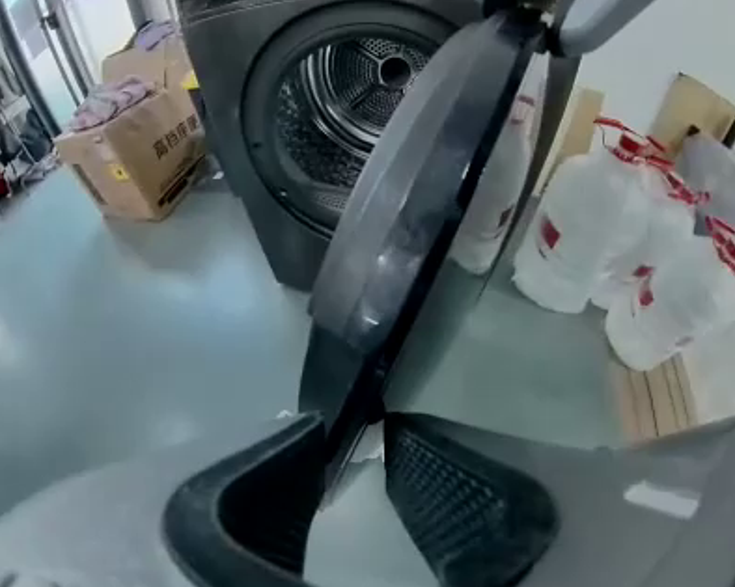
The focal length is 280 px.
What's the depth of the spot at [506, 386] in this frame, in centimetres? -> 71.9
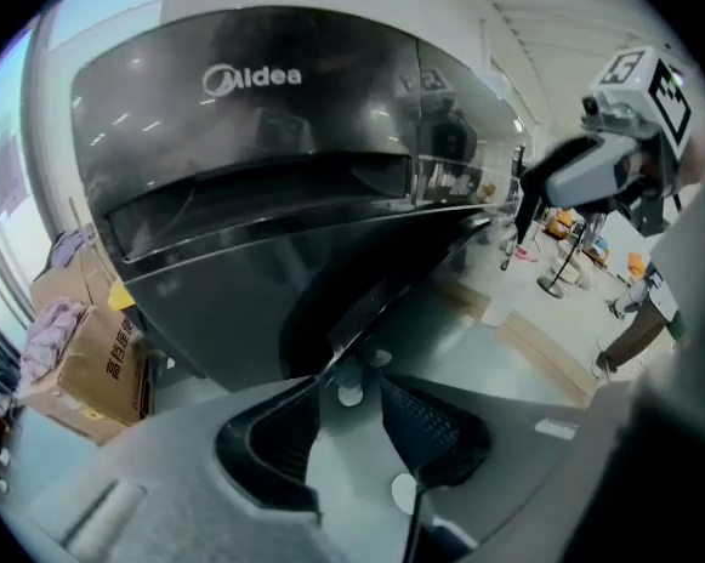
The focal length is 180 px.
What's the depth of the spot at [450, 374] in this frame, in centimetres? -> 73.1
